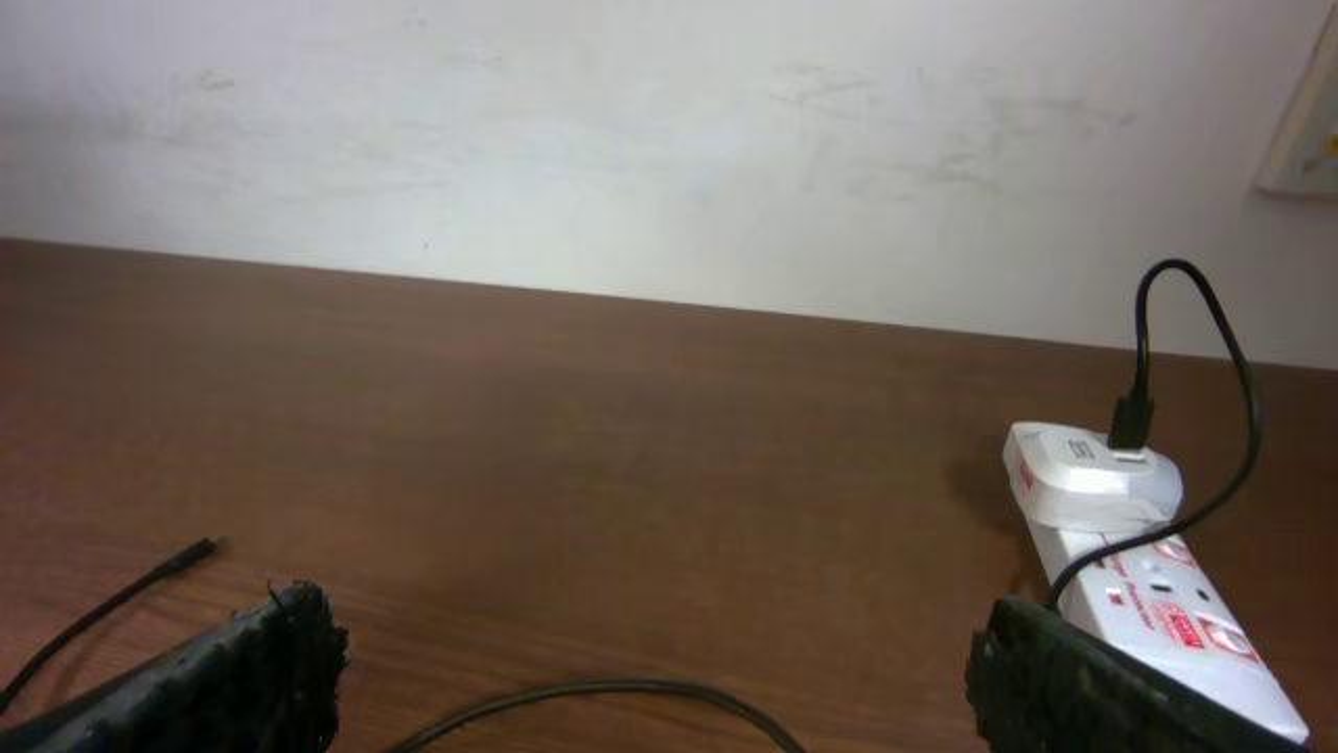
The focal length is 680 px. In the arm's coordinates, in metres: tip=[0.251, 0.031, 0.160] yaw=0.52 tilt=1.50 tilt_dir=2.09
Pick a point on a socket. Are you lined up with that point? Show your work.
Socket: at (1148, 597)
Going straight down, the gripper lands: below the image
Offset right in the image ≈ 0.217 m
Offset up in the image ≈ 0.150 m
Image right, in the arm's axes = (cos(yaw), sin(yaw)) = (cos(0.52), sin(0.52)) = (0.868, 0.497)
Image up, in the arm's axes = (-sin(yaw), cos(yaw)) = (-0.497, 0.868)
Move = offset right × image right + offset up × image up = 0.217 × (0.868, 0.497) + 0.150 × (-0.497, 0.868) = (0.114, 0.238) m
New position = tip + move = (0.251, 0.031) + (0.114, 0.238) = (0.365, 0.269) m
Length of the move = √(0.114² + 0.238²) = 0.264 m
Lined up (within 0.02 m)? 0.264 ≥ 0.02, so no
